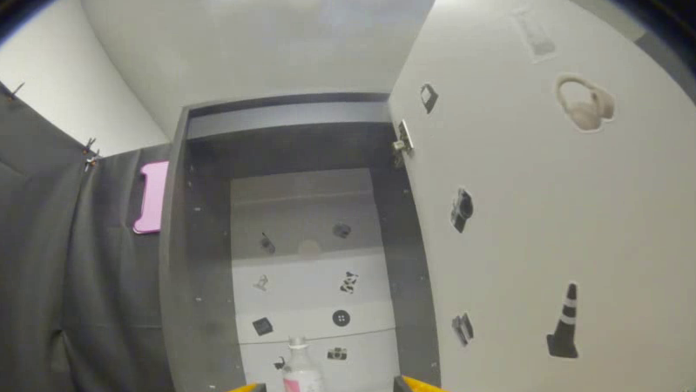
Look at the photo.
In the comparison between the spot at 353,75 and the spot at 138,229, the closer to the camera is the spot at 138,229.
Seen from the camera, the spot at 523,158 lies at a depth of 190 millimeters.
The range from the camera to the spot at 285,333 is 533 millimeters.
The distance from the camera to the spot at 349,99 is 513 millimeters.
